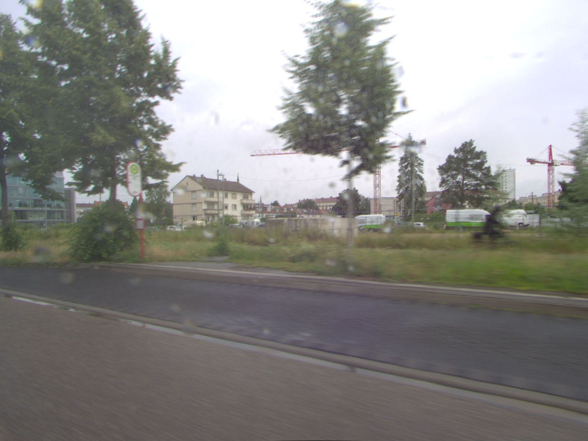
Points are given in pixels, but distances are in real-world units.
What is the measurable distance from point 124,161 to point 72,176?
114 inches

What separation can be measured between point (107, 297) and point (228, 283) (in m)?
2.61

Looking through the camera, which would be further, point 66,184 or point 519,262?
point 66,184

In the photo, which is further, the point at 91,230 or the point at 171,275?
the point at 91,230

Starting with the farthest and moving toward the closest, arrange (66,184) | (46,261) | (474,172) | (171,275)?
(474,172)
(66,184)
(46,261)
(171,275)

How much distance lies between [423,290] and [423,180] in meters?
74.1

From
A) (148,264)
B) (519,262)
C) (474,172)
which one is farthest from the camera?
(474,172)

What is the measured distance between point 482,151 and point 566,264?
68.6 metres

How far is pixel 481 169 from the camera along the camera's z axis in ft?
225

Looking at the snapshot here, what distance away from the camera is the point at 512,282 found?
7381 mm

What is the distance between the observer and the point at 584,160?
1518 cm

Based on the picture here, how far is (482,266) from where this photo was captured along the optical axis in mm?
8339

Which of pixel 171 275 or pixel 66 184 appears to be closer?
pixel 171 275

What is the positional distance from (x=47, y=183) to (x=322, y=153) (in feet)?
65.0

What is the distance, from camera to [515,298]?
5878 mm

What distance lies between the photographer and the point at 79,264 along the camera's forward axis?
13.3 meters

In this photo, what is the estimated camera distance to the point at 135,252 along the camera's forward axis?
535 inches

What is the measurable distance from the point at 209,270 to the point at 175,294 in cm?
249

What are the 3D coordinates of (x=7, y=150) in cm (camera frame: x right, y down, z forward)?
(-1489, -348, 1985)

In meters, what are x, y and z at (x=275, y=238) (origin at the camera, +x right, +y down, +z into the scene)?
(-1.09, 1.07, 22.49)

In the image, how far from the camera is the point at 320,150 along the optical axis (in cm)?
854

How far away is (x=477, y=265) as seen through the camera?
8274 mm

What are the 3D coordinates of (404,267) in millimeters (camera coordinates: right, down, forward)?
(2849, 1166, 9067)
